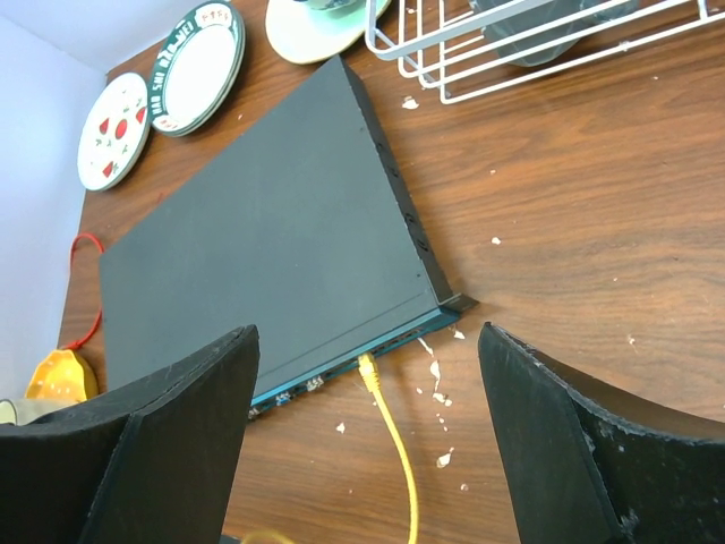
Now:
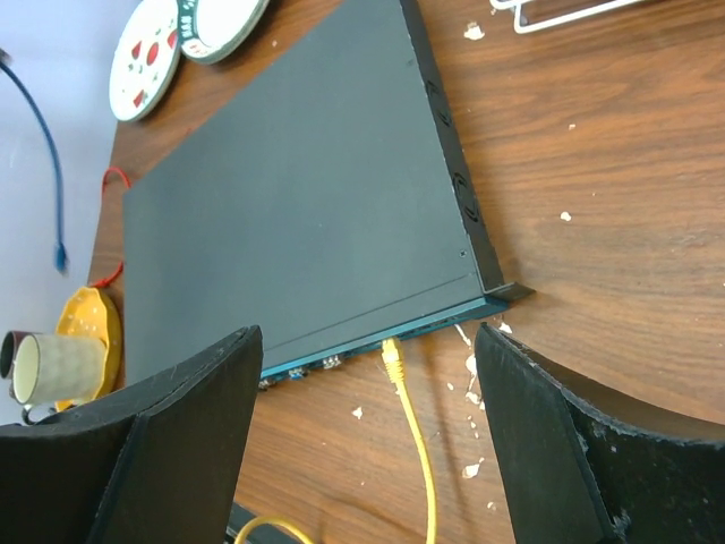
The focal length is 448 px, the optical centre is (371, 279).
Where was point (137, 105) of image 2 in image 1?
[107, 175]
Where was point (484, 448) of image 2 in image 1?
[453, 438]
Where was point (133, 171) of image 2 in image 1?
[104, 236]
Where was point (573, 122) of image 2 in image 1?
[493, 169]
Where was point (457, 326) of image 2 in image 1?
[419, 339]
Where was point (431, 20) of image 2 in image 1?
[375, 95]
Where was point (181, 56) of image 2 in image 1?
[151, 130]
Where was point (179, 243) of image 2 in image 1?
[161, 295]
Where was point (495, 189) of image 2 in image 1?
[439, 224]
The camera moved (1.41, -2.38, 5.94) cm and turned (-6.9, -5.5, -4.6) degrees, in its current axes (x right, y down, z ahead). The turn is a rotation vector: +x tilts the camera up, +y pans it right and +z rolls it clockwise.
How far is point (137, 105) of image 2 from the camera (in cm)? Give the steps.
In image 1: (107, 175)
Lens distortion: small
Corrected for the turn = (107, 175) rotated by (6.9, 5.5, 4.6) degrees = (164, 104)
Shift in x = 164 − 137 = 27 px
Pixels from centre = 164 − 371 = -207 px
Depth = (focal length × move right − pixels from centre × move ahead) ÷ shift = (448 × 1.41 − (-207) × 5.94) ÷ 27 = (631.68 − (-1229.58)) ÷ 27 = 1861.26 ÷ 27 = 68.9 cm
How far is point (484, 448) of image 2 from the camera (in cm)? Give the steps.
In image 1: (453, 438)
Lens distortion: small
Corrected for the turn = (453, 438) rotated by (6.9, 5.5, 4.6) degrees = (484, 390)
Shift in y = 390 − 448 = -58 px
Pixels from centre = 390 − 279 = 111 px
Depth = (focal length × move down − pixels from centre × move ahead) ÷ shift = (448 × (-2.38) − 111 × 5.94) ÷ (-58) = (-1066.24 − 659.34) ÷ (-58) = -1725.58 ÷ (-58) = 29.8 cm
